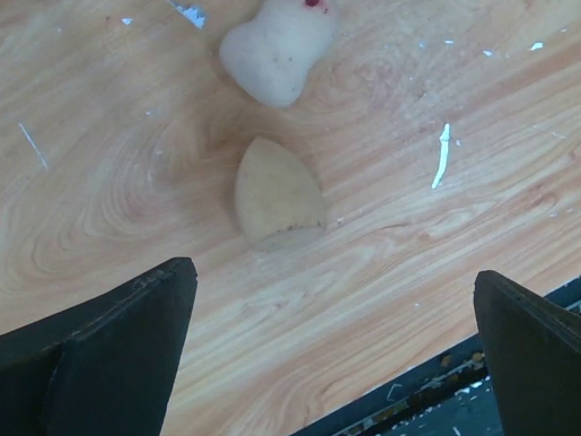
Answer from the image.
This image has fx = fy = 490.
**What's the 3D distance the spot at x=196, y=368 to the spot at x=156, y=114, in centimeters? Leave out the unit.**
13.9

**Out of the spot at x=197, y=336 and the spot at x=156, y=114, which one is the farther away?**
spot at x=197, y=336

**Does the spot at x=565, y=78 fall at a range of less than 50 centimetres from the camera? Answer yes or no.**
yes

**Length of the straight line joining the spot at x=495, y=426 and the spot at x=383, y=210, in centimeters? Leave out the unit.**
17.2

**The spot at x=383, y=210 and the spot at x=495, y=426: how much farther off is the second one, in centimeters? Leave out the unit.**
5.3

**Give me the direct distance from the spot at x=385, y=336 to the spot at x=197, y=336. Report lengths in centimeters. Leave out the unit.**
10.5

